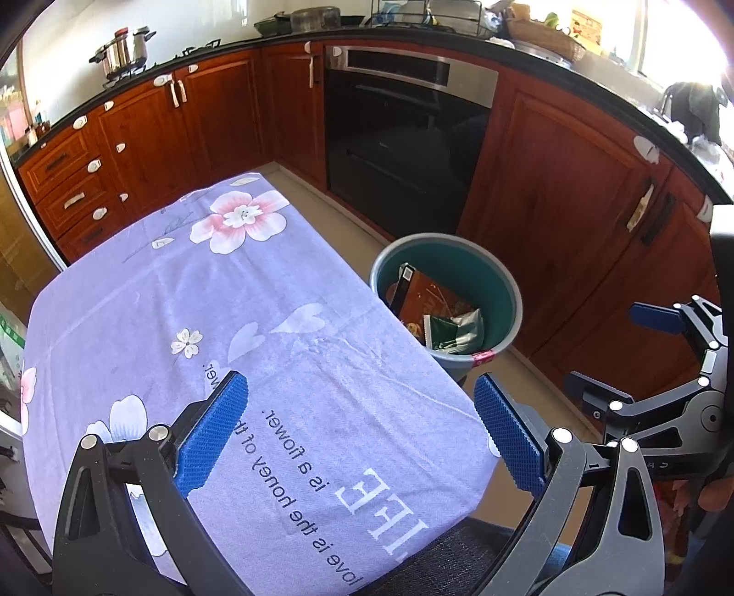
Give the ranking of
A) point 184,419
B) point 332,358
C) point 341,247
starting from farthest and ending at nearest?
point 341,247, point 332,358, point 184,419

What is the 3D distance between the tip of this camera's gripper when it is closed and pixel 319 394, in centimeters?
12.6

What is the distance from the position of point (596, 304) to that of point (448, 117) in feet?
1.731

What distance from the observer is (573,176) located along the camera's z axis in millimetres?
370

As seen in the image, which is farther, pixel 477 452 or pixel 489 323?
pixel 489 323

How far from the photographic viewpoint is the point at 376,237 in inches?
41.13

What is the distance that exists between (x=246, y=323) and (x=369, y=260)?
0.764 meters

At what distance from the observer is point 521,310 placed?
1.183 ft

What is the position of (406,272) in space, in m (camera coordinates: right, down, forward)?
(0.072, -0.038, 0.412)

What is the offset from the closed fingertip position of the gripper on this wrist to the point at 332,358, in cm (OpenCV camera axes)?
(-2.4, 2.3, 13.2)

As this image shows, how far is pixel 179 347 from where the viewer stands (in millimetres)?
259

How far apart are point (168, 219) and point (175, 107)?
91.2cm

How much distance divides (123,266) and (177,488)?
45.2cm

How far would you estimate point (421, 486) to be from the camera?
0.621 ft

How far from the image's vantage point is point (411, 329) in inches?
16.49

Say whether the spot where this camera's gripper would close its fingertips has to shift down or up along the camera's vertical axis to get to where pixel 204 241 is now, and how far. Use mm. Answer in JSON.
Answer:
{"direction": "up", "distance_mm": 117}

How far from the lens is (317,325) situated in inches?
11.18

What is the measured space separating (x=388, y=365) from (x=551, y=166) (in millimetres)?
481

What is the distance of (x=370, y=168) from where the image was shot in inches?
33.01

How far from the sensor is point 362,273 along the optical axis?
977mm

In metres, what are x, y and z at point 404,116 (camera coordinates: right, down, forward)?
(0.119, -0.468, 0.611)

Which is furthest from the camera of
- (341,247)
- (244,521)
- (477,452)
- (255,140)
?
(255,140)

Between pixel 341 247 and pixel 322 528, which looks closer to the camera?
pixel 322 528

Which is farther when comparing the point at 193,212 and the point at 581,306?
the point at 581,306

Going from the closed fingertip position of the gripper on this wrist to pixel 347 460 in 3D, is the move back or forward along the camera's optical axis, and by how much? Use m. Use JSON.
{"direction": "forward", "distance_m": 0.073}

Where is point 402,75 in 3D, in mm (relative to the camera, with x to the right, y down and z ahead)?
(109, -548, 527)

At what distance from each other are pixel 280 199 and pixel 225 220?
96 millimetres
